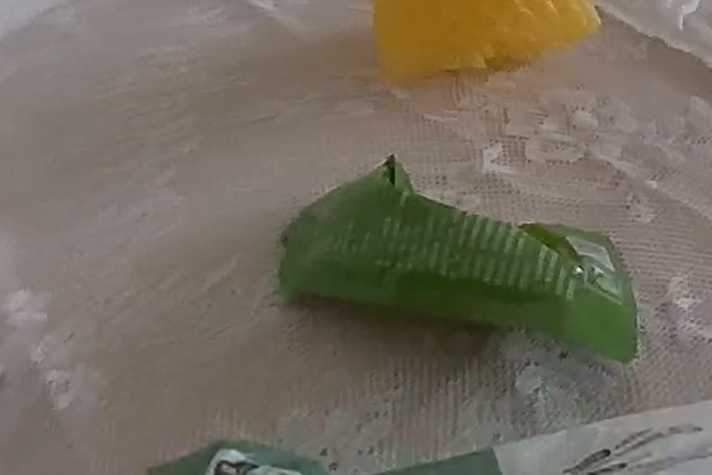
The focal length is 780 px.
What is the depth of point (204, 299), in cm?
23.1
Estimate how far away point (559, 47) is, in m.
0.29
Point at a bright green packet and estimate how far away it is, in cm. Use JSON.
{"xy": [373, 238], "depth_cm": 21.6}
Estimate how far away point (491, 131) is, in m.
0.28
